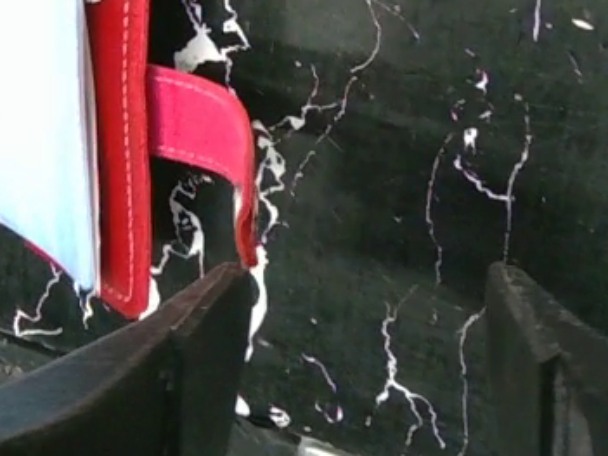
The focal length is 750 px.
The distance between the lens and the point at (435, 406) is 20.7 centimetres.
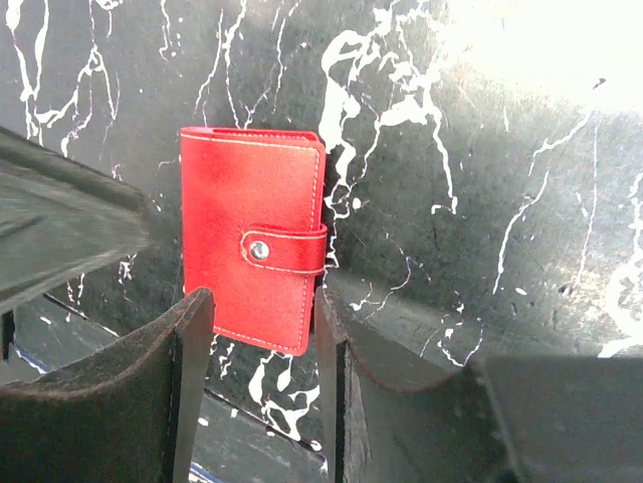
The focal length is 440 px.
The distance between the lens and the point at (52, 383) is 6.4 centimetres.
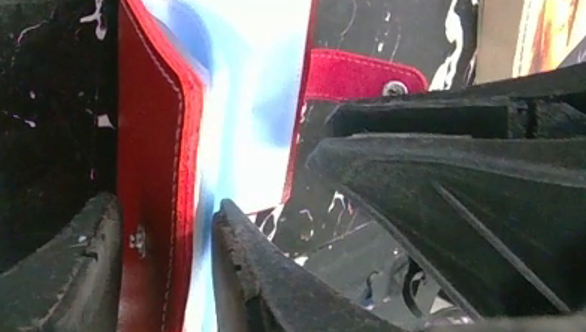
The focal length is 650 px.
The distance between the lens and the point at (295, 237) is 31.1 centimetres.
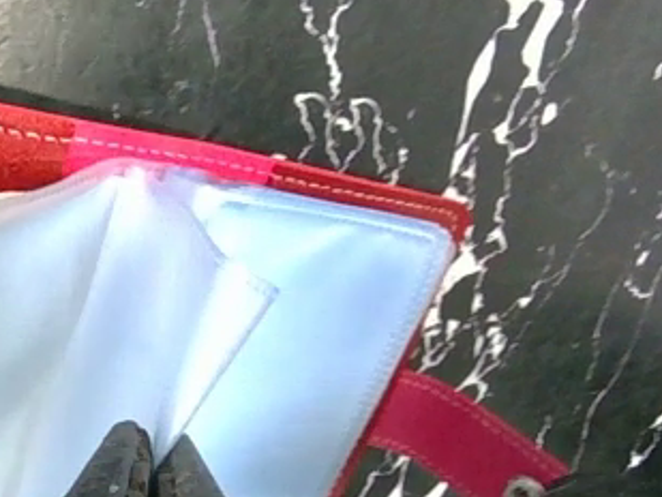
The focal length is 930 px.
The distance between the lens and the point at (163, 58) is 14.9 centimetres.
